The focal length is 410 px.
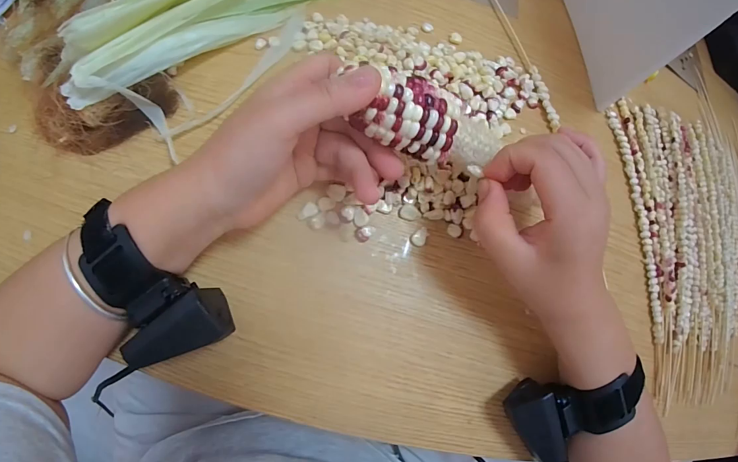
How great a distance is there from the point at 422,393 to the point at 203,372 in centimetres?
14.9

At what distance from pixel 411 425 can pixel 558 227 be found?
16.4cm

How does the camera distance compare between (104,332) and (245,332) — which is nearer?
(104,332)

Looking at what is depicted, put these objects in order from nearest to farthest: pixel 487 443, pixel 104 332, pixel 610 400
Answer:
1. pixel 104 332
2. pixel 610 400
3. pixel 487 443

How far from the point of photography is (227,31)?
268 mm

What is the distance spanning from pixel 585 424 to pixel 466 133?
0.209 metres

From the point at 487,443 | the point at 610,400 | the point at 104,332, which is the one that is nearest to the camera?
the point at 104,332

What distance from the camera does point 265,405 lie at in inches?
9.55

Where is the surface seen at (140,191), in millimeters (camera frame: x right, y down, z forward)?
(-120, -22, 189)

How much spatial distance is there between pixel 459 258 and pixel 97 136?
10.79 inches

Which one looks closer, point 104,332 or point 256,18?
point 104,332

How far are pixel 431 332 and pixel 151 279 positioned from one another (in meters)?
0.181

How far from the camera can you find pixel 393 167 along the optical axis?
233 mm

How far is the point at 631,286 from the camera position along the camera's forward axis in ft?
1.013

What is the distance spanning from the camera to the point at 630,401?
21.6 centimetres

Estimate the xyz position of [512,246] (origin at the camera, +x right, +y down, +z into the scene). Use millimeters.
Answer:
(76, 8, 207)

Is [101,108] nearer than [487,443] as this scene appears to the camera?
Yes

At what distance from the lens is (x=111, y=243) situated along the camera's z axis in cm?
17.9

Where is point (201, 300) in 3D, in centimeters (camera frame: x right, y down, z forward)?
(-8.9, 3.7, 20.2)

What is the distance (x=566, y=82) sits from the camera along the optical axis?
1.086 ft

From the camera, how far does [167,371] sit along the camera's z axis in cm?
23.5

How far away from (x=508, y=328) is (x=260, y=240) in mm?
186

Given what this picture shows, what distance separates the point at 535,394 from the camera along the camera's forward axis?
9.27 inches
